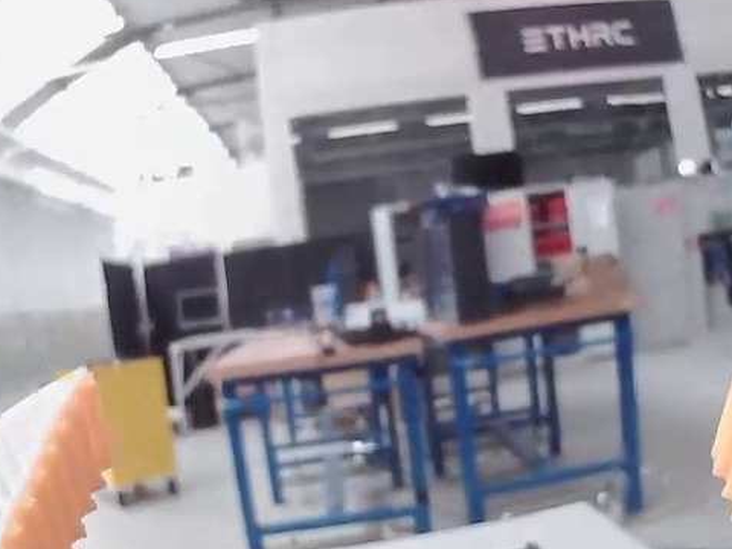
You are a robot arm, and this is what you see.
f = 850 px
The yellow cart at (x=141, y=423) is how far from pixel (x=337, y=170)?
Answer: My estimate is 2.99 m.
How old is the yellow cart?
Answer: Can't tell from the photo.
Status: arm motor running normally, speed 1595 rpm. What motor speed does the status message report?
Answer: The reported motor speed is 1595 rpm.
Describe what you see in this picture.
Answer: A blurry view of a bright workshop with wooden-topped workbenches on blue metal frames, a yellow cart on the left, and a dark sign high on the back wall.
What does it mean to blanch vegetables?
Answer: Boil briefly, then cool in ice water.
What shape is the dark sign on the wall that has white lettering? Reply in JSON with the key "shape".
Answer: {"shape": "rectangle"}
